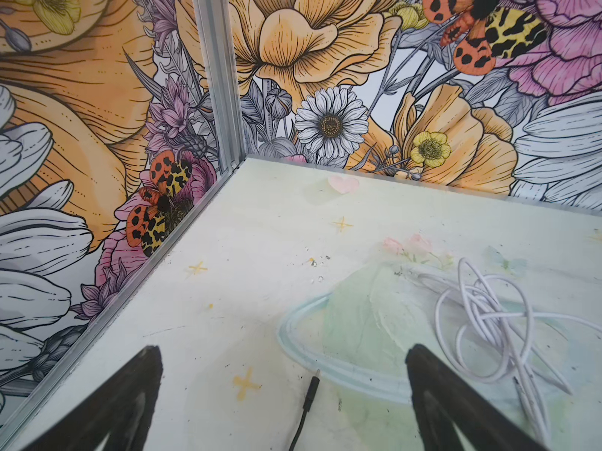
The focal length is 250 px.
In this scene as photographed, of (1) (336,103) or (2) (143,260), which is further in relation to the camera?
(1) (336,103)

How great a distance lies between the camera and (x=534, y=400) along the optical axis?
0.700 ft

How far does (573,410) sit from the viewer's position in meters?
0.218

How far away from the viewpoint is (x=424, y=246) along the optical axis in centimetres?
33.4

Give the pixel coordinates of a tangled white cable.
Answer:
(488, 324)

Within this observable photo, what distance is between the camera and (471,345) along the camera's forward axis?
0.249m

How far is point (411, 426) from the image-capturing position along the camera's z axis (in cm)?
20.4

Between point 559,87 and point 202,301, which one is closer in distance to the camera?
point 202,301

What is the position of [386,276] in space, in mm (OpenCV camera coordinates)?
(96, 54, 299)

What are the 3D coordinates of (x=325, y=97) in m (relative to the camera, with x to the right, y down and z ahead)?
(0.040, -0.202, 0.425)

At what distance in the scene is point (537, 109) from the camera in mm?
362

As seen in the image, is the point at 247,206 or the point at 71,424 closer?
the point at 71,424

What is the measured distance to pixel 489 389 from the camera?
0.224 metres

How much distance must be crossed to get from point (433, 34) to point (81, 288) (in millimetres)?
523

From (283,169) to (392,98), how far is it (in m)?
0.205

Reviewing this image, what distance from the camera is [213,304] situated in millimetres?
266

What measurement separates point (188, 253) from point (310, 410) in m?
0.211

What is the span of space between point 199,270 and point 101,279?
120mm
